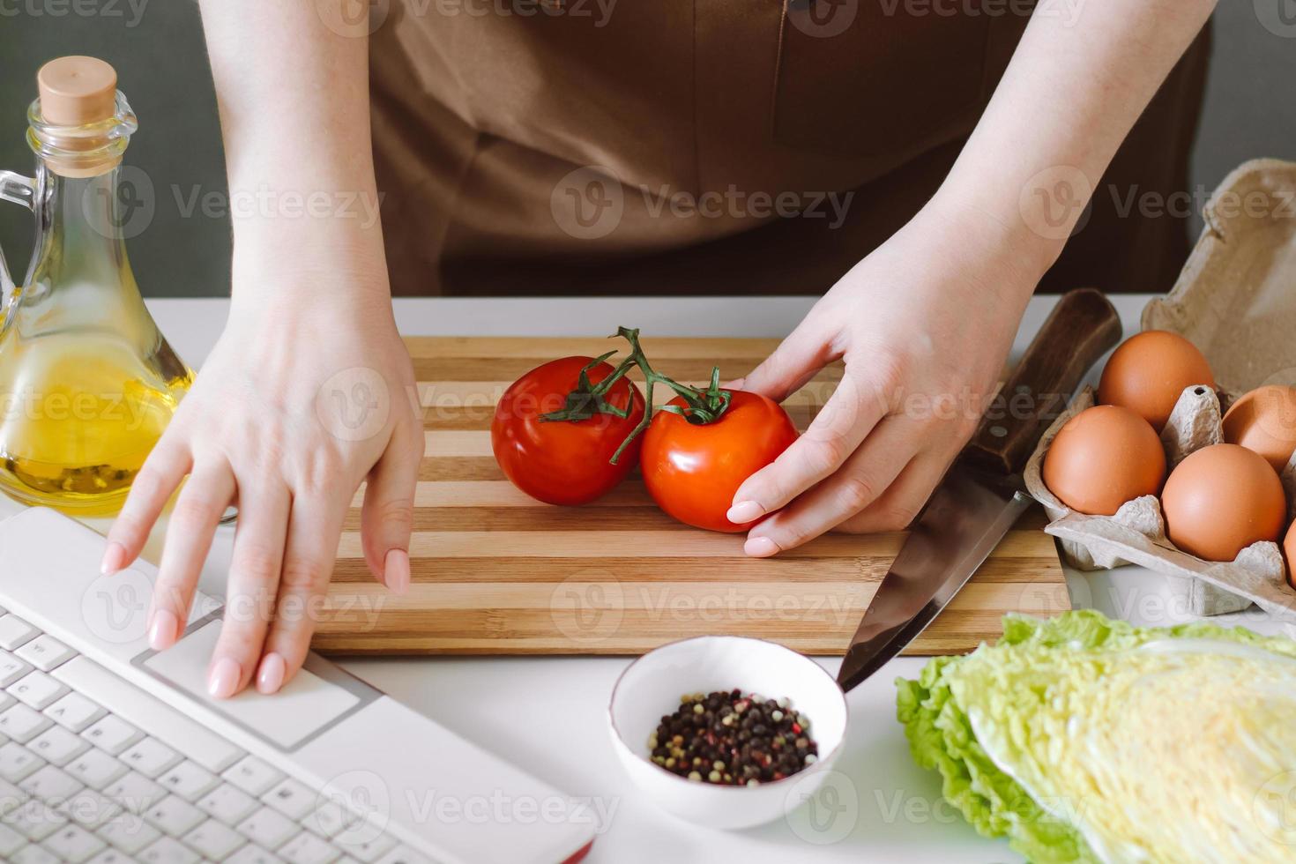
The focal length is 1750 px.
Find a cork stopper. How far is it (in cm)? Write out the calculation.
Pixel: (77, 91)
Edges: (40, 91), (115, 90)
Size in pixels = √((115 − 40)² + (91 − 90)²) = 75 px
True size ≈ 2.7 cm
Distance = focal length × true size / size in pixels = 1750 × 2.7 / 75 = 63.0 cm
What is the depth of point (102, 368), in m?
0.684
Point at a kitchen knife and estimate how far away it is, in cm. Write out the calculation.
Pixel: (981, 482)
Edges: (849, 688), (1102, 295)
Size in pixels = √((1102 − 849)² + (688 − 295)²) = 467 px
True size ≈ 18.9 cm
Distance = focal length × true size / size in pixels = 1750 × 18.9 / 467 = 70.8 cm
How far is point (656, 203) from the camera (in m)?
0.878
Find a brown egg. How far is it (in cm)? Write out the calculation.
Pixel: (1105, 460)
Edges: (1044, 478), (1160, 443)
Size in pixels = √((1160 − 1044)² + (478 − 443)²) = 121 px
True size ≈ 4.7 cm
Distance = focal length × true size / size in pixels = 1750 × 4.7 / 121 = 68.0 cm
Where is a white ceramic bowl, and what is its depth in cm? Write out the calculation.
Pixel: (711, 675)
Edges: (608, 719), (844, 726)
Size in pixels = √((844 − 608)² + (726 − 719)²) = 236 px
True size ≈ 7.9 cm
Distance = focal length × true size / size in pixels = 1750 × 7.9 / 236 = 58.6 cm
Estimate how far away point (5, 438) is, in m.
0.684
